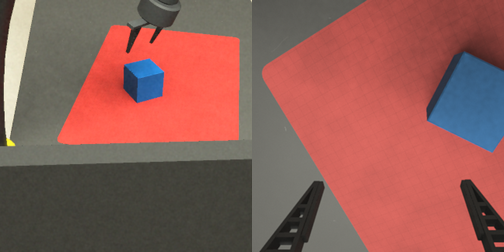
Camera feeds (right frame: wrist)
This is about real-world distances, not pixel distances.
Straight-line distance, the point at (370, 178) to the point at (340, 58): 5 in.
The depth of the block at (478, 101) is 6 in.
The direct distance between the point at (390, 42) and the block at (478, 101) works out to 4 in.
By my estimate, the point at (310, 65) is 9 in from the camera.
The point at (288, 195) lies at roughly 11 in from the camera.
